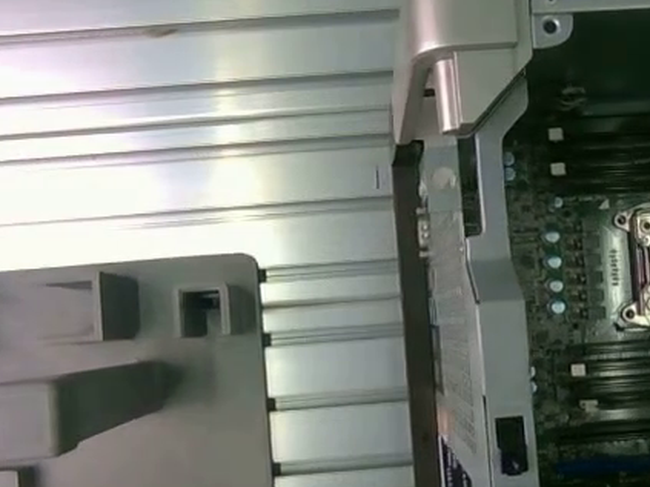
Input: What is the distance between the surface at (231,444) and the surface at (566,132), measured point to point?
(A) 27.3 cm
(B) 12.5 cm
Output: A
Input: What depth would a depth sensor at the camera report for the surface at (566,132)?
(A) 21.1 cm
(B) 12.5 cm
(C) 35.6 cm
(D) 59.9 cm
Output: C
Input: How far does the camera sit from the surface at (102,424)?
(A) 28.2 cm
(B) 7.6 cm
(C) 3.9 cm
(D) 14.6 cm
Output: A
